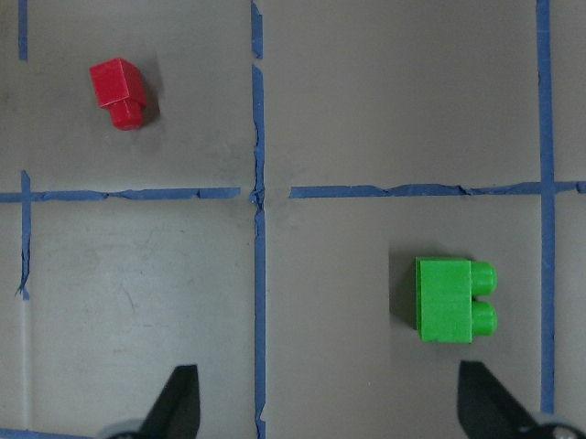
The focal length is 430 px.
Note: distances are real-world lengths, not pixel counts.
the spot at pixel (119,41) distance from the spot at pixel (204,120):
5 inches
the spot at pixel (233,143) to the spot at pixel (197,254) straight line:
4 inches
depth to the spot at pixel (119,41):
16 inches
